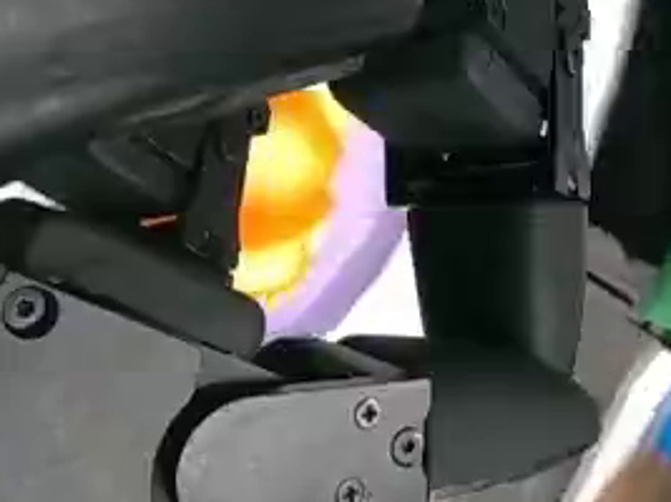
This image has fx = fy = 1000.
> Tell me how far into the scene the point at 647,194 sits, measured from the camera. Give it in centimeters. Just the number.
95
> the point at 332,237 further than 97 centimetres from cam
No.
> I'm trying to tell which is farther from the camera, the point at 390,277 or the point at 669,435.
point at 669,435
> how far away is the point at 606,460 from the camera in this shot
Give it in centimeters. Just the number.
128
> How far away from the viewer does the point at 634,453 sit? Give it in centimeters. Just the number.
143
